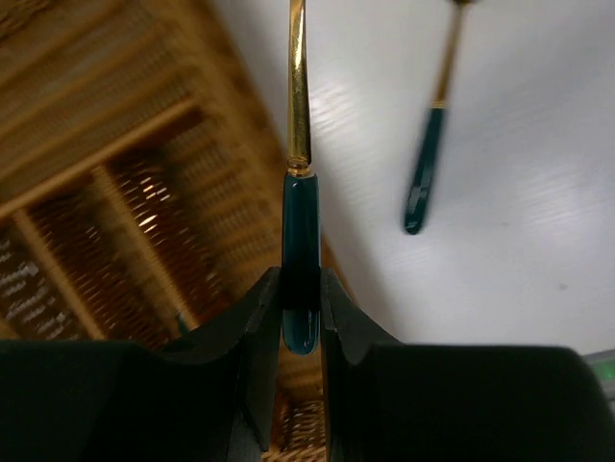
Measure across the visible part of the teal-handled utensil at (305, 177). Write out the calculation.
Actual span ≈ 1.1 cm
Edges: (285, 177), (317, 177)
Apparent span = 317 - 285 = 32 px
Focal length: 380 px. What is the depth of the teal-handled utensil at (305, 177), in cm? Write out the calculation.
Distance = focal length * actual span / apparent span = 380 * 1.1 / 32 = 13.1 cm
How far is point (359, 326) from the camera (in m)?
0.087
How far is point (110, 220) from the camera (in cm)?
30.4
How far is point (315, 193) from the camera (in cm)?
12.7
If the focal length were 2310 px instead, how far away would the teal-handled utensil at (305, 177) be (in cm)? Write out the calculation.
Distance = focal length * actual span / apparent span = 2310 * 1.1 / 32 = 79.4 cm
